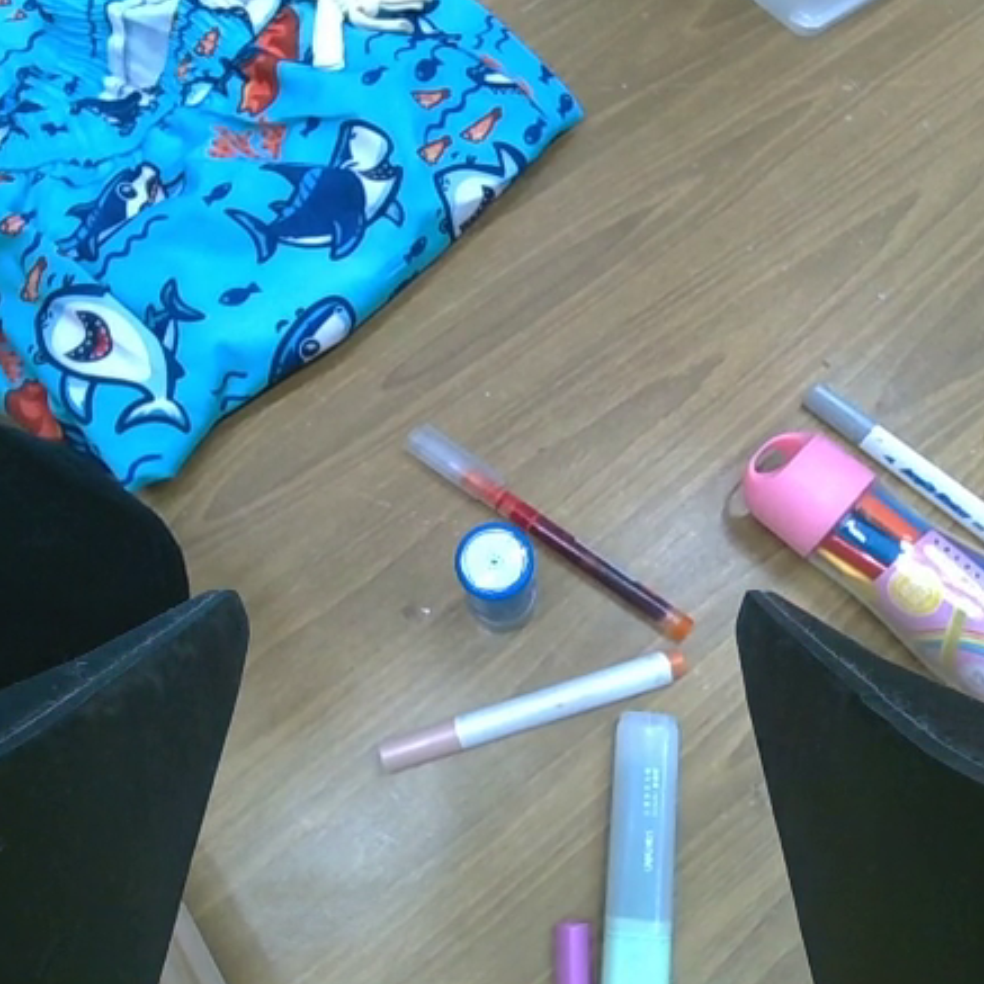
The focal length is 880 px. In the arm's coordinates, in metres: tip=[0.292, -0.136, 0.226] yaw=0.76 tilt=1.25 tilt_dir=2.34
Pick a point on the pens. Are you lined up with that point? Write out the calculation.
Pens: pixel (532, 708)
Where the gripper would land, going straight down: (520, 748)
Error right in the picture ≈ 0.005 m
Error up in the picture ≈ 0.014 m
Picture right, in the arm's axes = (cos(yaw), sin(yaw)) = (cos(0.76), sin(0.76)) = (0.725, 0.689)
Picture up, in the arm's axes = (-sin(yaw), cos(yaw)) = (-0.689, 0.725)
Move = error right · picture right + error up · picture up = 0.005 · (0.725, 0.689) + 0.014 · (-0.689, 0.725) = (-0.006, 0.014) m
Goal = tip + move = (0.292, -0.136) + (-0.006, 0.014) = (0.286, -0.122) m
Length of the move = √((-0.006)² + 0.014²) = 0.015 m
Lined up (within 0.02 m)? 0.015 < 0.02, so yes
